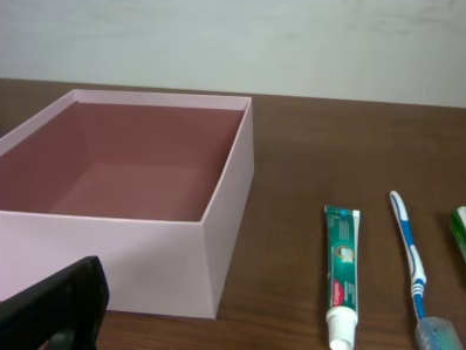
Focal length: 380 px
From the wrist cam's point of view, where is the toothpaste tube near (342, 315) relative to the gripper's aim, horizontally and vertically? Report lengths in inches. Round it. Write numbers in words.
right: one inch / down: six inches
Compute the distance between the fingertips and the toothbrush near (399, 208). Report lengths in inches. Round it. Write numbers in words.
twelve inches
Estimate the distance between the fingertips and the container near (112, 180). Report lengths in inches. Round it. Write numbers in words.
fifteen inches
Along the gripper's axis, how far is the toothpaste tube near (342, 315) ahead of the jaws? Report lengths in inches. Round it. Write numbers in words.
four inches
